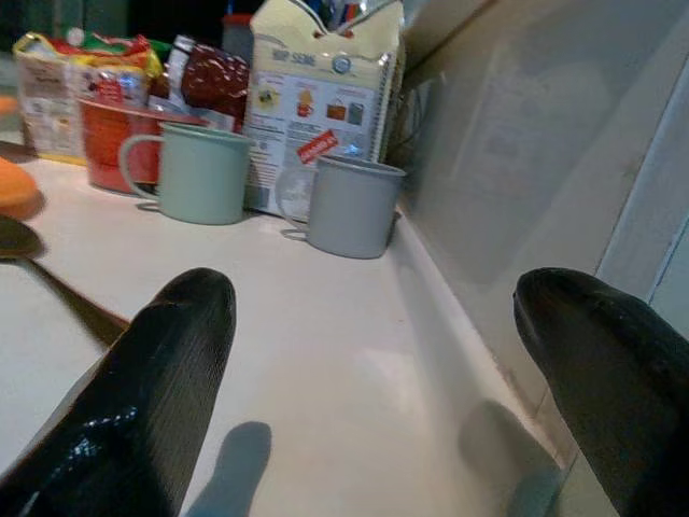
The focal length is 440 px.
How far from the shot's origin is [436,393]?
0.184 m

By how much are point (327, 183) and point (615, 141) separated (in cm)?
27.3

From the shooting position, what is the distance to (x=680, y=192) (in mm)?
98

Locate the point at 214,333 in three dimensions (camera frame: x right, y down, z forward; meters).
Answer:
(-0.026, 0.016, 0.087)

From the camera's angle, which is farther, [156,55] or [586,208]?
[156,55]

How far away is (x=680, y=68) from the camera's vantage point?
101 millimetres

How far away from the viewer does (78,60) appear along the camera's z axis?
510 millimetres

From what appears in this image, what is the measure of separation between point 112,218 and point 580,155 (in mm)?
351

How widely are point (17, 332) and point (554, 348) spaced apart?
203 mm

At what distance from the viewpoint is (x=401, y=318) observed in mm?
269

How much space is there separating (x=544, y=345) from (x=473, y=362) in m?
0.082

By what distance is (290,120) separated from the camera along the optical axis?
43.9cm

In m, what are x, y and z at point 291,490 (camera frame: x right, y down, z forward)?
(-0.016, 0.072, 0.132)

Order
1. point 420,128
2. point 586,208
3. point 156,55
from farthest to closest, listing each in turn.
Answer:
point 156,55 > point 420,128 > point 586,208

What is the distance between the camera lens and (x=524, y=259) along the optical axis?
0.161 m

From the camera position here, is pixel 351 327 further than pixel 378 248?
No

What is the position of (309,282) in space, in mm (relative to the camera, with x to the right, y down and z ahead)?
(-25, 20, 308)

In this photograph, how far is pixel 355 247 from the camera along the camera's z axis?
0.385 meters

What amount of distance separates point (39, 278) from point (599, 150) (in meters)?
0.262

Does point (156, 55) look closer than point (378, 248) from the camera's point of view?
No

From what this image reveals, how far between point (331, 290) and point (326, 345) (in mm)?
79

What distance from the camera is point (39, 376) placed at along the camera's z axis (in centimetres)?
15.7

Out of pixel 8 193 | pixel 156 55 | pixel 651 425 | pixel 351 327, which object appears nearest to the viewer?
pixel 651 425
